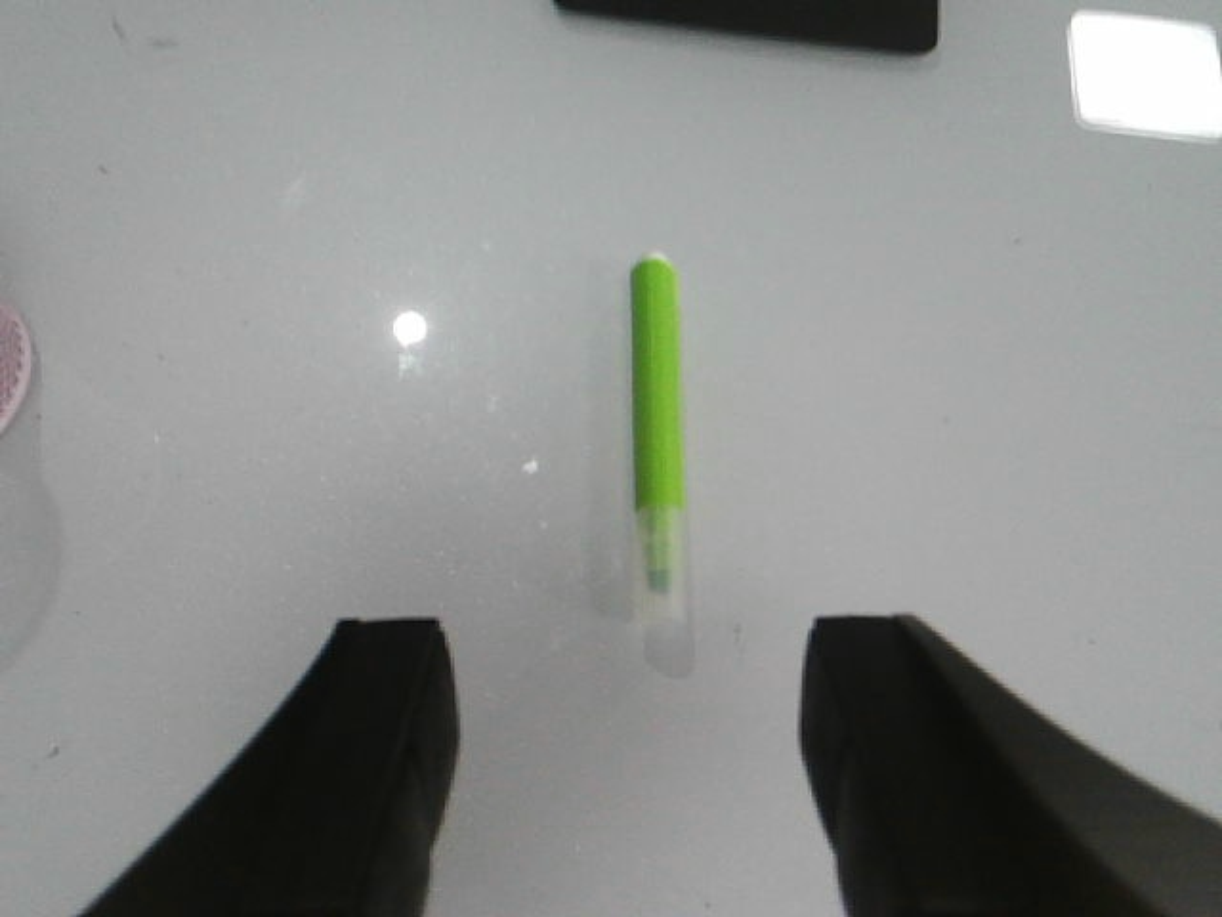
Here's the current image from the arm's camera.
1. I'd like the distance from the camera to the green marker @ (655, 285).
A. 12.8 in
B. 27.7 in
A
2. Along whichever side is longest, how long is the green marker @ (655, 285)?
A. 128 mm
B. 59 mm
A
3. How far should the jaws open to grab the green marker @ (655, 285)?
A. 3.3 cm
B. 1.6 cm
B
